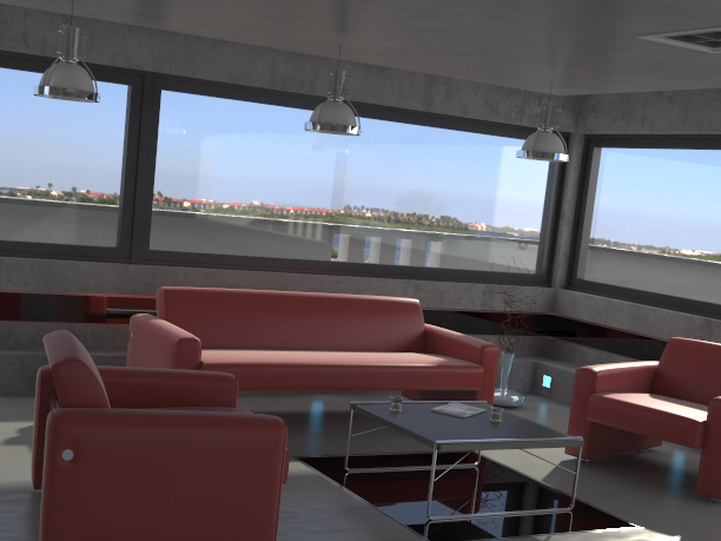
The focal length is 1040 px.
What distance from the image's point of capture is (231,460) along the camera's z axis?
4.50m

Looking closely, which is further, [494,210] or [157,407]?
[494,210]

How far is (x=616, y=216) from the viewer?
9863 millimetres

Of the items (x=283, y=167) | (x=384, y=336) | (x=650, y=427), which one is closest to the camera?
(x=650, y=427)

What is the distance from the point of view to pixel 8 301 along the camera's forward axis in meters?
7.68

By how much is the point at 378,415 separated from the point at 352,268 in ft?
10.6

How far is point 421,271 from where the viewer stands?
31.4 feet

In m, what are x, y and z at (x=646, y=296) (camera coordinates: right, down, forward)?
(2.53, 0.24, 9.40)

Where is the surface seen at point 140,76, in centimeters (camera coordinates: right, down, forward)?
(-170, -150, 809)

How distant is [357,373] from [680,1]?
11.6 ft

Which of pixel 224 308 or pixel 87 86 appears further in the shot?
pixel 224 308

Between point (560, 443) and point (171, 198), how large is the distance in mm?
3925

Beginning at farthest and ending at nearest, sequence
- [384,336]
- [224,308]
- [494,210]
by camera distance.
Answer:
[494,210]
[384,336]
[224,308]

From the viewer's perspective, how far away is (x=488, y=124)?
972cm

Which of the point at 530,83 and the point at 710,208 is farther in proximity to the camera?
the point at 710,208

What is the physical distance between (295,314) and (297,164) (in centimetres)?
156

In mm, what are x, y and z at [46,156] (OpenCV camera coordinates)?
(-2374, -863, 7854)

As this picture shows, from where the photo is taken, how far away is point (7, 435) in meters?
6.33

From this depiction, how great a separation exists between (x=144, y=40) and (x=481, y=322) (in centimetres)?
403

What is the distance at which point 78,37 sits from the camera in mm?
6157

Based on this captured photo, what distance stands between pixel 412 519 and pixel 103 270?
3596 millimetres

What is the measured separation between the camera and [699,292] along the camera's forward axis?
29.4 ft

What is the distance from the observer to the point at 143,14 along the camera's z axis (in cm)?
642
